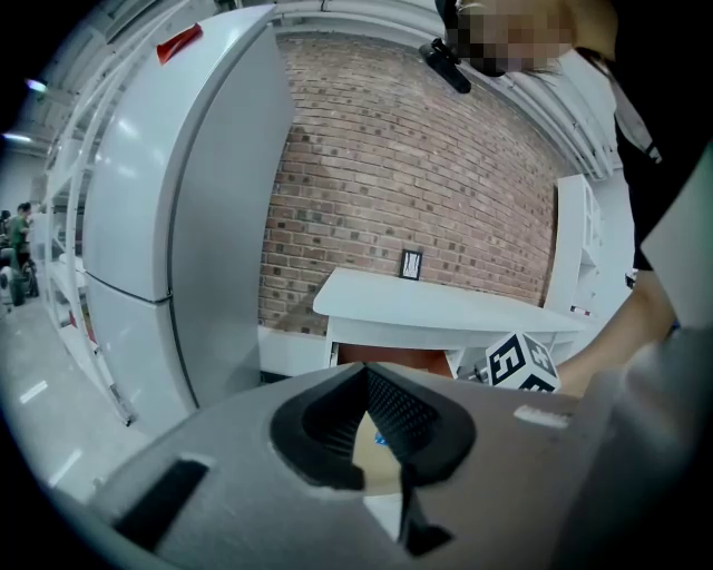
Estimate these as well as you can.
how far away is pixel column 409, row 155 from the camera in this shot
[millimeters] 758 millimeters.
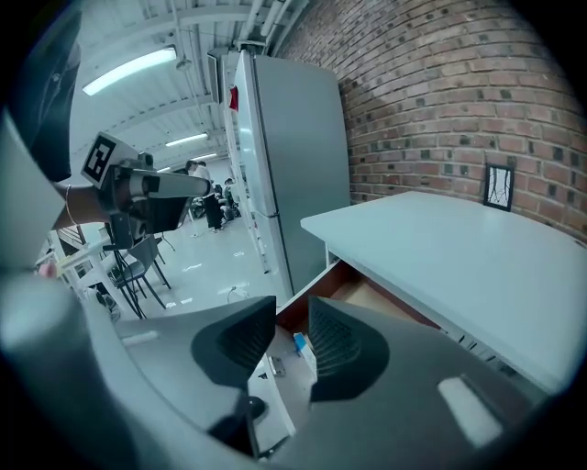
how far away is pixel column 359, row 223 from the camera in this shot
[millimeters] 266 millimeters.
